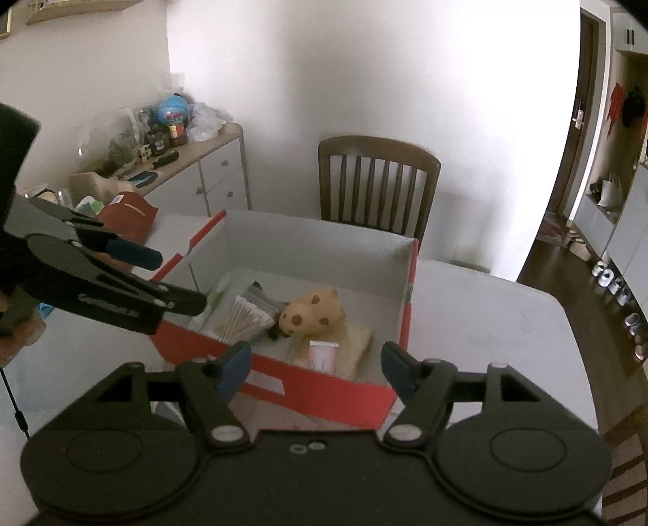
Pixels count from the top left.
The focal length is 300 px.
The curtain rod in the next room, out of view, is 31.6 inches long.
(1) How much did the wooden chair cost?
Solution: The photo can't tell me that.
(2) How distant is the spot at pixel (372, 295) from the point at (128, 217)?
Solution: The distance is about 512mm.
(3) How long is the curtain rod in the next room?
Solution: 31.6 inches
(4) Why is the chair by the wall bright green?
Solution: The chair by the wall isn't green; it's brown.
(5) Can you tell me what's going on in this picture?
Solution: A black gripper is held over a table with an open box of small items on it, in a room with a chair, a cluttered cabinet and a hallway to the right.
(6) which one is more distant the pink tube at (322, 356) or the cluttered sideboard at (190, 170)
Solution: the cluttered sideboard
